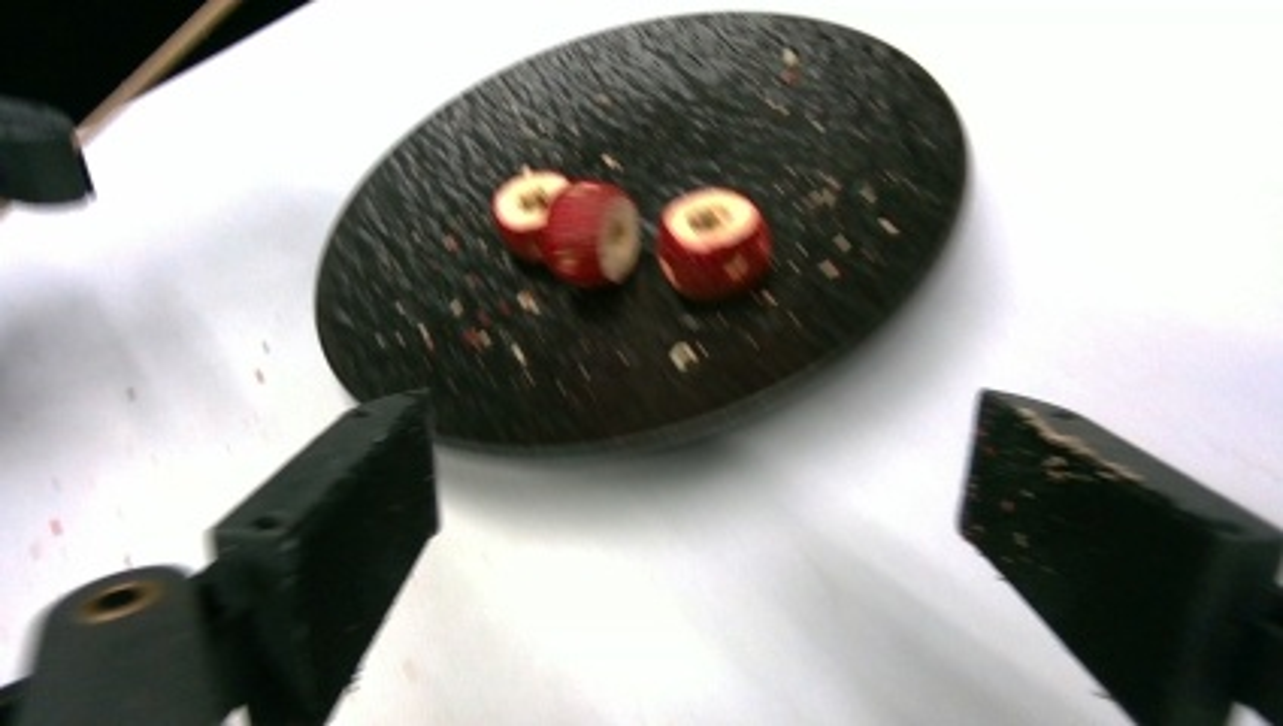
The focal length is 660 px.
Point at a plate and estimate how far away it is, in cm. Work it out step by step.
Pixel: (848, 104)
Endpoints: (320, 326), (956, 130)
Size in pixels = √((956 − 320)² + (326 − 130)²) = 666 px
Physical size ≈ 19.8 cm
Depth = focal length × physical size ÷ size in pixels = 660 × 19.8 ÷ 666 = 19.6 cm
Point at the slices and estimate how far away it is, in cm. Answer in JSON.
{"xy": [712, 240], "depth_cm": 17.1}
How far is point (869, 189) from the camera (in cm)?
18.9
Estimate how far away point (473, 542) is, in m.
0.17
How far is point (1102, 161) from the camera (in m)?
0.20
